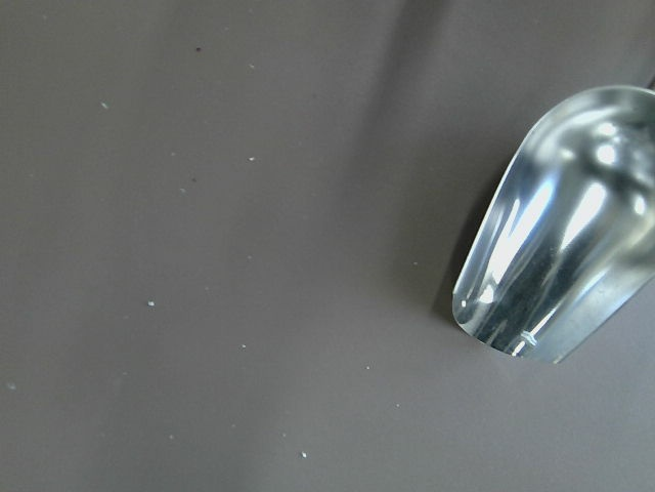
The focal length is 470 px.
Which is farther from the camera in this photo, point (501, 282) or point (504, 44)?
point (504, 44)

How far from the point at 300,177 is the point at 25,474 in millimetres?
217

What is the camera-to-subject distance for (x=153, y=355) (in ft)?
0.841

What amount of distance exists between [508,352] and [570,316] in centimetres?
3.6

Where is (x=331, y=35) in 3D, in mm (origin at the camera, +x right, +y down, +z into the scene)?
(1, -117, 265)

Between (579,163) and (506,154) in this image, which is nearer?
(579,163)

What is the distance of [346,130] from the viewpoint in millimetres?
264

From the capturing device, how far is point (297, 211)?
0.262 m

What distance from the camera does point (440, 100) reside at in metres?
0.267

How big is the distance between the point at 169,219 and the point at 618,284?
0.780 feet

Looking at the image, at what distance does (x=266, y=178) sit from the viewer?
262mm

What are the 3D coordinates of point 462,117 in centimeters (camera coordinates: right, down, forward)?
(7.5, -7.2, 26.7)

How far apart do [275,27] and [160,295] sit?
0.530 ft

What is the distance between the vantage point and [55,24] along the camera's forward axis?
10.16 inches

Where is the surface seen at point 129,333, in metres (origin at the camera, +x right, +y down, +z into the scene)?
(-0.108, 0.048, 0.256)

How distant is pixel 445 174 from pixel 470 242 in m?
0.040

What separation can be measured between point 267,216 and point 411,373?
0.118 m

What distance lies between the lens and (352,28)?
0.266m

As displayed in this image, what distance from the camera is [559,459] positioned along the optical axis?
26.6cm

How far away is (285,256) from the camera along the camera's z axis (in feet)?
0.856
